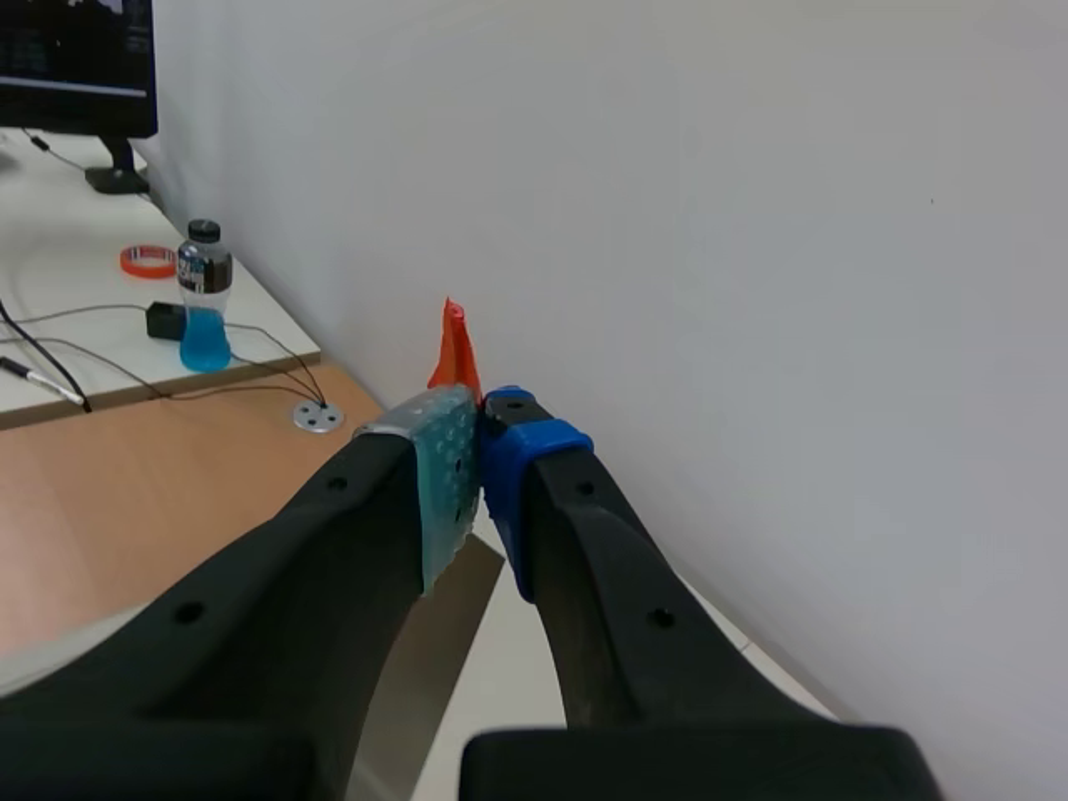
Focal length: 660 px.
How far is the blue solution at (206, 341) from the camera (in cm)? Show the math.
True span ~ 9.2 cm
Edges: (206, 309), (206, 371)
Span in pixels = 371 - 309 = 62 px
Depth = focal length * true span / span in pixels = 660 * 9.2 / 62 = 97.9 cm
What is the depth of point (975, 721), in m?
0.517
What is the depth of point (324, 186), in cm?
98.0
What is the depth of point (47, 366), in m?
0.869
